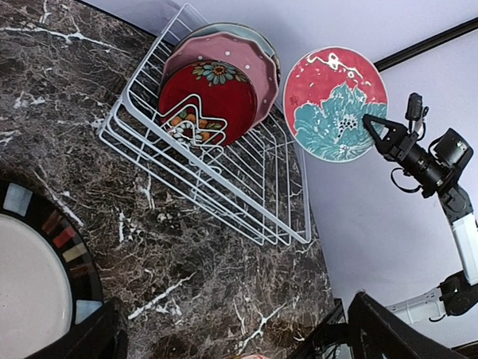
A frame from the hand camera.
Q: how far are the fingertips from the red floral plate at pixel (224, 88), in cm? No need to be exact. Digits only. 37
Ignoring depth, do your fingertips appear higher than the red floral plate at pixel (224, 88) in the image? no
